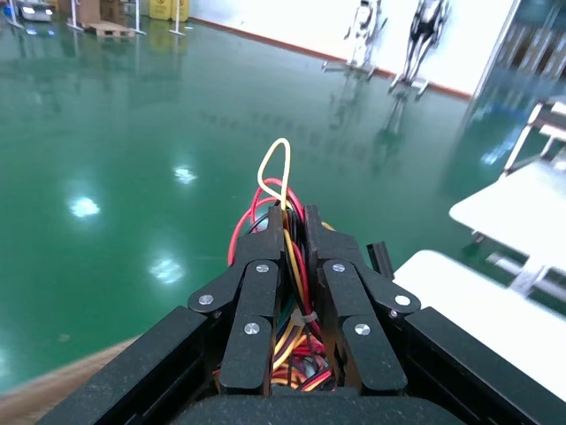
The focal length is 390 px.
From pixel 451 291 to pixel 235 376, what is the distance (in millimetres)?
883

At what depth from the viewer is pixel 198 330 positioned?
0.096 m

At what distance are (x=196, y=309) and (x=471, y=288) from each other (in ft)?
3.017

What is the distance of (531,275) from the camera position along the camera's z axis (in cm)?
126.2

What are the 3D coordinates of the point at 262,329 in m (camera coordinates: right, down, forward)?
(-0.005, 0.029, 0.094)

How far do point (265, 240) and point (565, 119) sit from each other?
2.464 meters

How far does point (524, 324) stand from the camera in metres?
0.802

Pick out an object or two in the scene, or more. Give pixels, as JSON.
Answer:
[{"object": "wires", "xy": [276, 173]}]

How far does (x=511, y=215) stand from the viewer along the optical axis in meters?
1.355

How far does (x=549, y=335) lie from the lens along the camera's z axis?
78.6 cm

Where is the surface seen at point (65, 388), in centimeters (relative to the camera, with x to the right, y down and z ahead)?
(-15.3, 12.3, 26.2)

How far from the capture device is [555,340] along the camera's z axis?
2.544 feet

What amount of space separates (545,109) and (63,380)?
2.556m

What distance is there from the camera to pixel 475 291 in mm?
876

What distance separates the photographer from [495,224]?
49.79 inches
